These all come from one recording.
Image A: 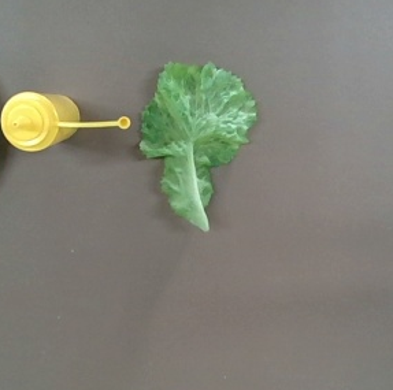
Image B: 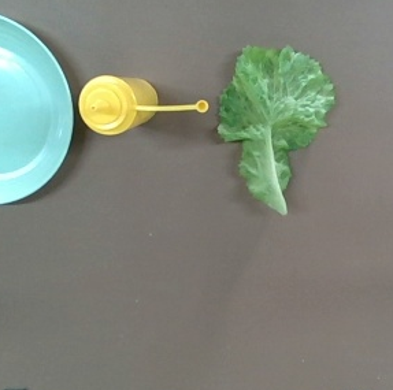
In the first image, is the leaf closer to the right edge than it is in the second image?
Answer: No
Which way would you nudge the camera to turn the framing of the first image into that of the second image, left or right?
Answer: Left
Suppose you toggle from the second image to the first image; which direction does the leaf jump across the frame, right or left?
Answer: Left
